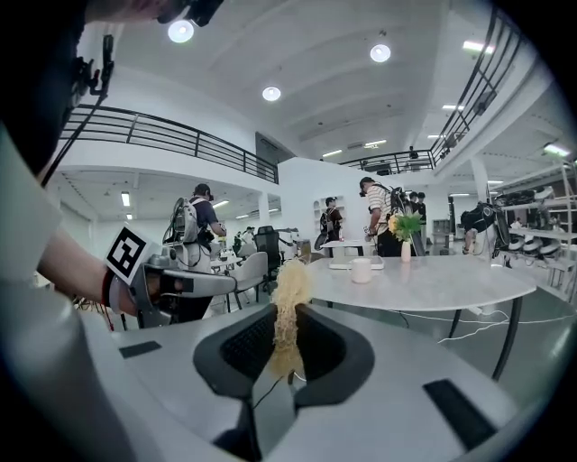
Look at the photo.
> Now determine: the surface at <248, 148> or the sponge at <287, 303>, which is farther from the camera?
the surface at <248, 148>
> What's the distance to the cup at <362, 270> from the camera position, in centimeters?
50.3 cm
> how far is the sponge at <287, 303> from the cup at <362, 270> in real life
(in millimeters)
509 mm
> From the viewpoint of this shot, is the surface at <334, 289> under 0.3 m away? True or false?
false
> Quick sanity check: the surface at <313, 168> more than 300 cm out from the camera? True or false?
true
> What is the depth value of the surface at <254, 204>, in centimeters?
488.3 cm
